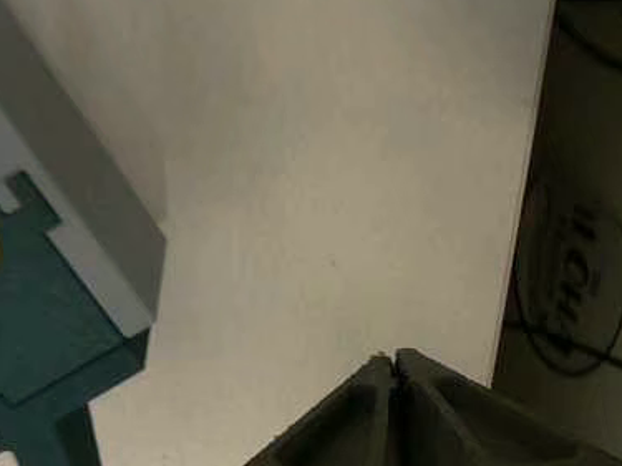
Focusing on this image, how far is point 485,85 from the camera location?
0.958 ft

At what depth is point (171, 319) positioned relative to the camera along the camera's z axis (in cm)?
30.1

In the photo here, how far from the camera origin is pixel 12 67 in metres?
0.21

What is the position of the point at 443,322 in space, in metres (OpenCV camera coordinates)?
(0.061, 0.041, 0.322)

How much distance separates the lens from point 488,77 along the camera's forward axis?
11.46 inches

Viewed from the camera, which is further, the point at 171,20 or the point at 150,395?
the point at 150,395

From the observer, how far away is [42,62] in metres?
0.25

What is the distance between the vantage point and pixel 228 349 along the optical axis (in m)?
0.31

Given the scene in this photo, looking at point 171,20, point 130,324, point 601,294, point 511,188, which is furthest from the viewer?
point 601,294

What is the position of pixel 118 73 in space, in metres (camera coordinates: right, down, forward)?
(-0.070, -0.058, 0.268)

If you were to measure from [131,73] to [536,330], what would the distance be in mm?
534

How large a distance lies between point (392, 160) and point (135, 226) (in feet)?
0.36

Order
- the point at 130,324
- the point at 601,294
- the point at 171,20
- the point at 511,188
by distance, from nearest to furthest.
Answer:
the point at 130,324, the point at 171,20, the point at 511,188, the point at 601,294

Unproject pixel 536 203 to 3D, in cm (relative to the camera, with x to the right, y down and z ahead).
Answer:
(22.2, -2.9, 69.6)

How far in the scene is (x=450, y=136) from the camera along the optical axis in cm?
29.6

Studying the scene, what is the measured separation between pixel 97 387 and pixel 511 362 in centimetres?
60.2

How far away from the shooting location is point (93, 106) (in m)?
0.27

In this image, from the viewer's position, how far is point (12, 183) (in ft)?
0.62

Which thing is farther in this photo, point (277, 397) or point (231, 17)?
point (277, 397)

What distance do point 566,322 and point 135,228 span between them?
1.638 feet

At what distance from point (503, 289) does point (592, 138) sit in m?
0.34

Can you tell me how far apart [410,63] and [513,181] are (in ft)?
0.23
